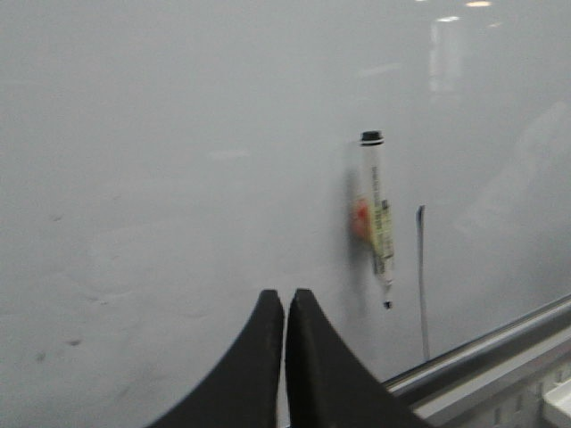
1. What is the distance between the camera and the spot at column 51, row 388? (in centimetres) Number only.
24.1
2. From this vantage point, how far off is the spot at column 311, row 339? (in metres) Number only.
0.087
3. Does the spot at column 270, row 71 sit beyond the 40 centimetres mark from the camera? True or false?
false
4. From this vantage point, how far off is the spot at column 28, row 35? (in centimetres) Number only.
20.6
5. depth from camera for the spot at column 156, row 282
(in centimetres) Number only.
25.9
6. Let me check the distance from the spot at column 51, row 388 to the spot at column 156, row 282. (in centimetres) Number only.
7.7
